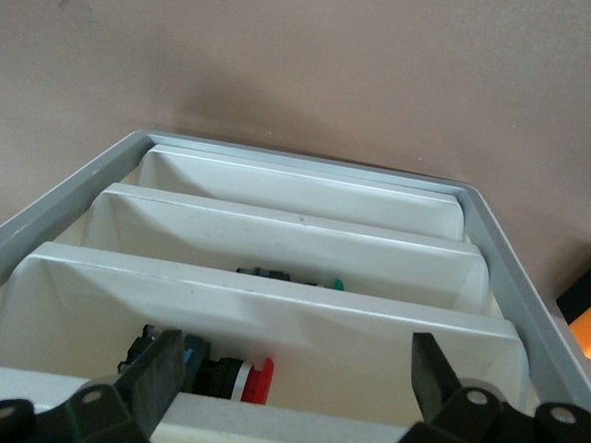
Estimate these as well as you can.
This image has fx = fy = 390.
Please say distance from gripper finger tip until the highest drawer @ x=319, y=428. 3.2 cm
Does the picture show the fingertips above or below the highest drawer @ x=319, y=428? above
